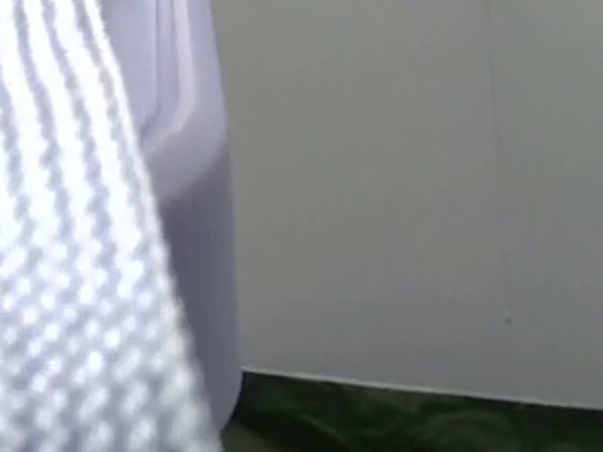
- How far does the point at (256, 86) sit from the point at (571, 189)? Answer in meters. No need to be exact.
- About 0.23 meters, straight-line.
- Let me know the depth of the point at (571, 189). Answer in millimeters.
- The depth is 660 millimeters.
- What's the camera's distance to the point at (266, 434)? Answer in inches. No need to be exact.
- Close to 23 inches.
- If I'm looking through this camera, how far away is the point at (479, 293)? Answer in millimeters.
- It's roughly 737 millimeters from the lens.
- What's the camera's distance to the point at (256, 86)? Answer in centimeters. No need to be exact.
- Around 65 centimeters.
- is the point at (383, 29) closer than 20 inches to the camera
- Nope.
